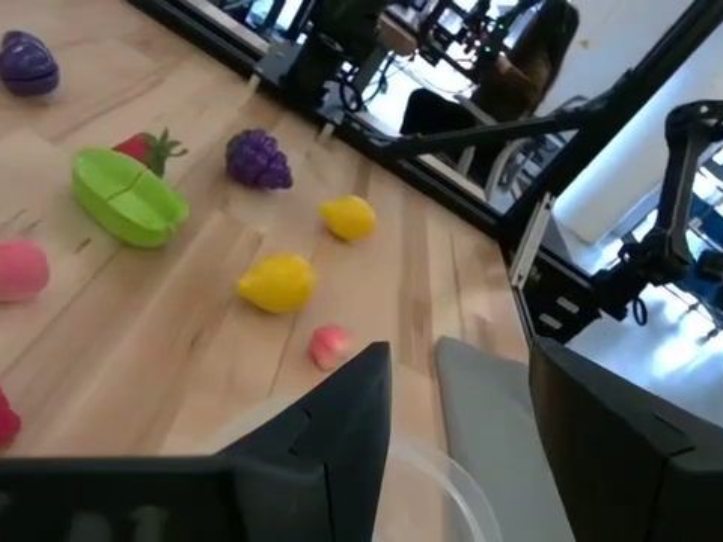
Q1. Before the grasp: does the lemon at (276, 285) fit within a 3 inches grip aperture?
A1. yes

